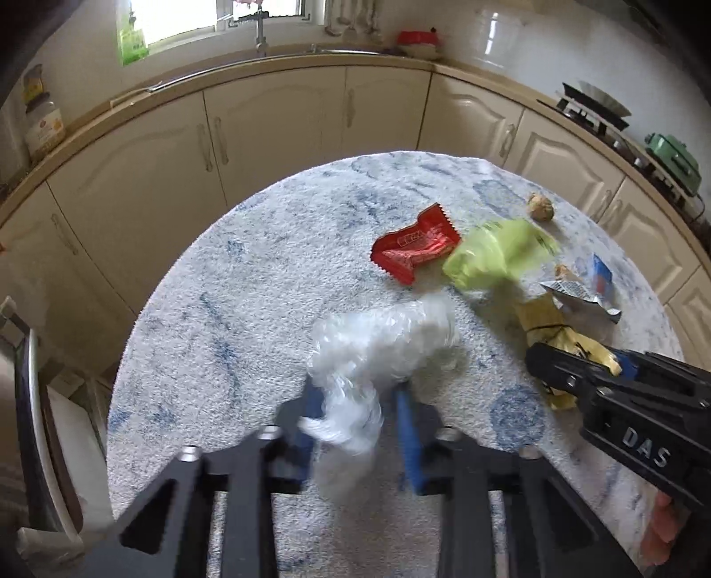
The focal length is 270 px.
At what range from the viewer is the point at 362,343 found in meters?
0.107

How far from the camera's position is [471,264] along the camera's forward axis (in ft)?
0.492

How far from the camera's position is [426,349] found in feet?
0.392

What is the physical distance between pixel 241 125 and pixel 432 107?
0.763 metres

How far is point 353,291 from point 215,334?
0.085 metres

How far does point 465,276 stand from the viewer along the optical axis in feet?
0.504

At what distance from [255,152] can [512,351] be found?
773 mm

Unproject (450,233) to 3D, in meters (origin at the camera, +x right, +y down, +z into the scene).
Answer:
(0.069, -0.057, 0.187)

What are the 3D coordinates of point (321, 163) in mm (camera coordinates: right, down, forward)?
(-112, -489, 817)

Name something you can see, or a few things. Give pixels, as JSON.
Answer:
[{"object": "window", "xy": [213, 18]}]

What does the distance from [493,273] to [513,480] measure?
0.112 meters

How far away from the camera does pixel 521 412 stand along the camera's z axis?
4.96 inches

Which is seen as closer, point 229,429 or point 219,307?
point 229,429

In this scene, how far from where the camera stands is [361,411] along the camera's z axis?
0.317 ft

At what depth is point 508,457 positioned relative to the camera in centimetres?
6.8

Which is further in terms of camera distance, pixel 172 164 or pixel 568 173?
pixel 568 173

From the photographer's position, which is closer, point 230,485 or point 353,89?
point 230,485

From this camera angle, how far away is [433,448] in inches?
2.94
